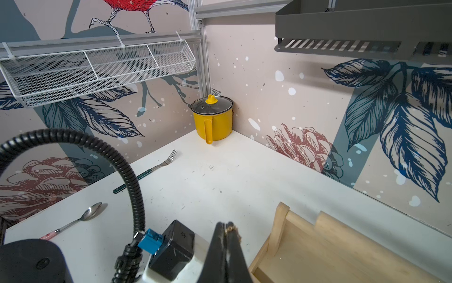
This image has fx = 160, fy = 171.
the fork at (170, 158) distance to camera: 575 mm
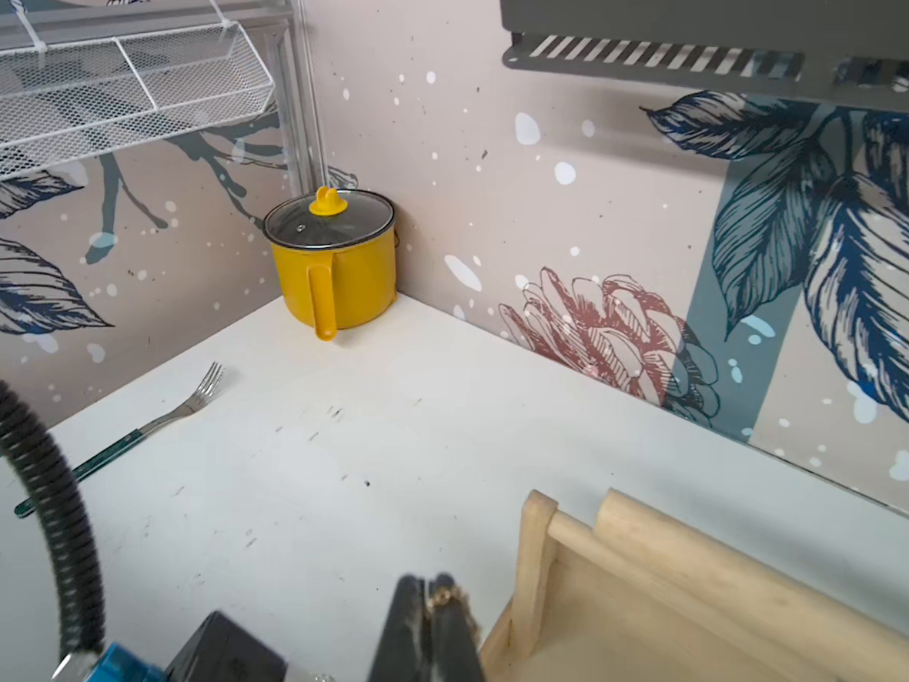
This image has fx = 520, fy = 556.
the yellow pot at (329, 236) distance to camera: 623 mm
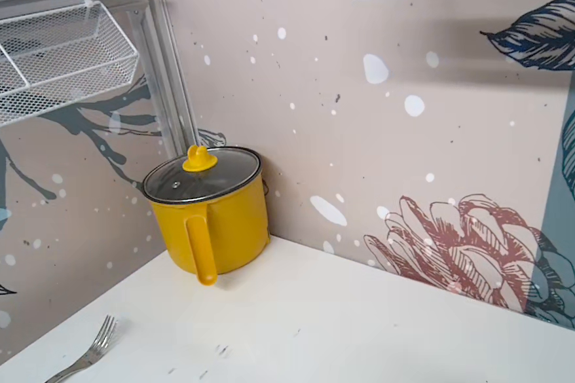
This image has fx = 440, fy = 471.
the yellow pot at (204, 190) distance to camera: 573 mm
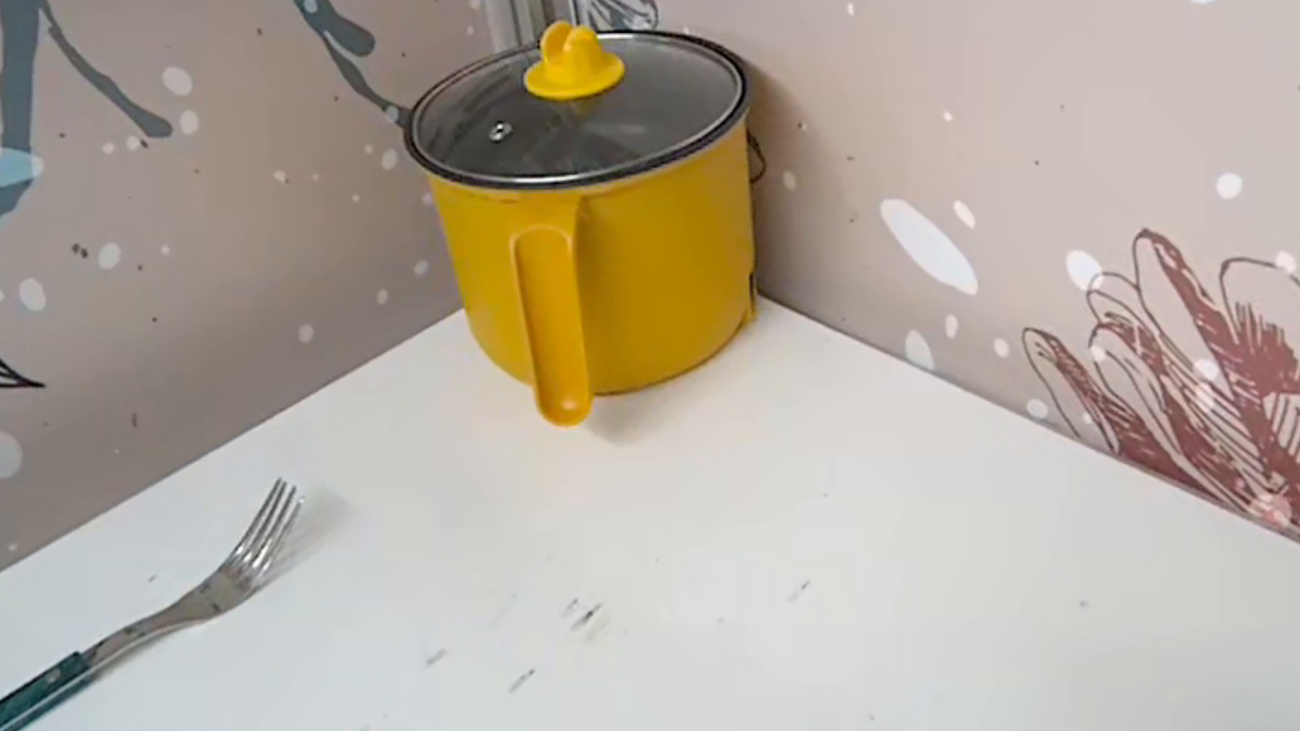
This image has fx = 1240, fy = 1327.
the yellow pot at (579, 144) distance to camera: 572 mm
